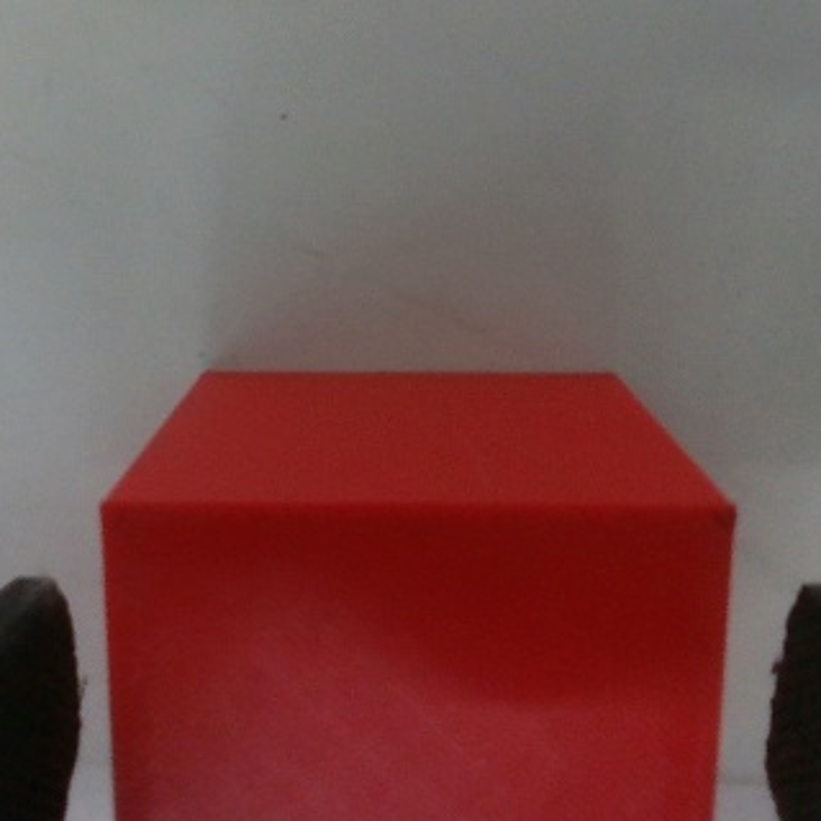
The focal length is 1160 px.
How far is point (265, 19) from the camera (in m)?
0.14
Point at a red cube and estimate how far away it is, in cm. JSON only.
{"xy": [419, 604], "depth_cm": 9.7}
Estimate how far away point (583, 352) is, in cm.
14.9
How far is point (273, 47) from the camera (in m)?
0.14
